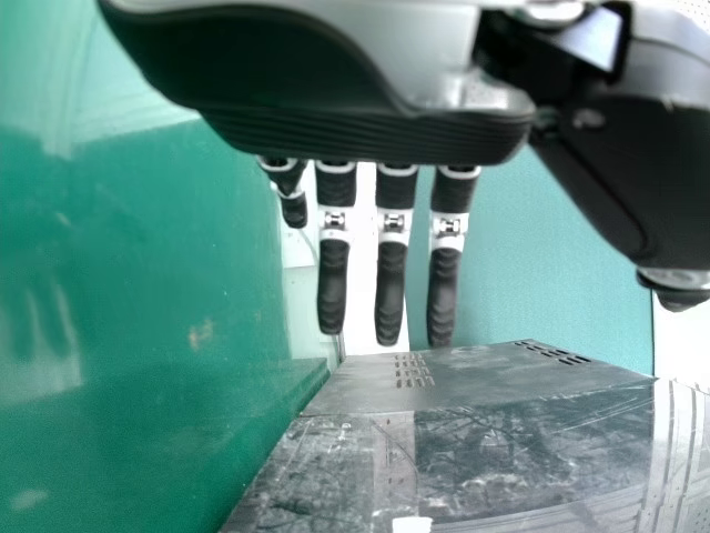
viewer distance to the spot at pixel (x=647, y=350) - 67.7cm
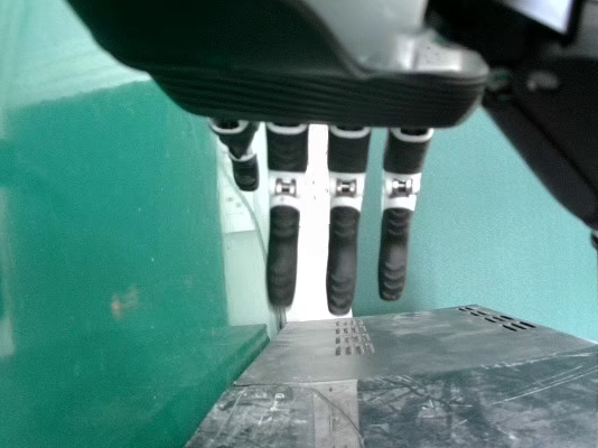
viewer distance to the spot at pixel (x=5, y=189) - 11.6cm
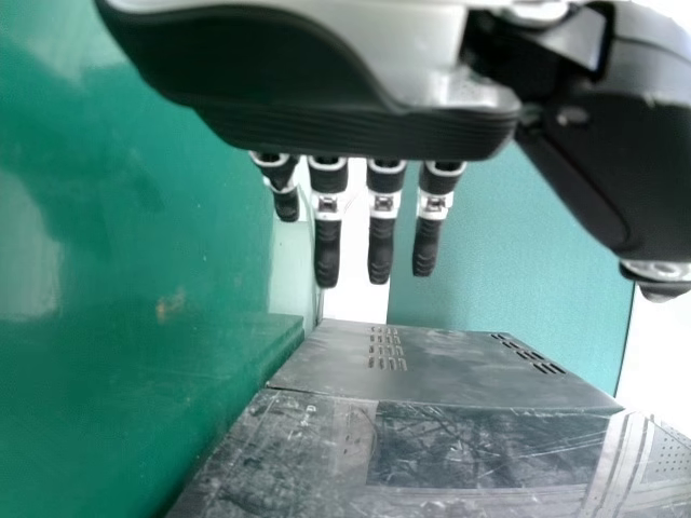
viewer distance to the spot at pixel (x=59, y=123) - 9.6cm
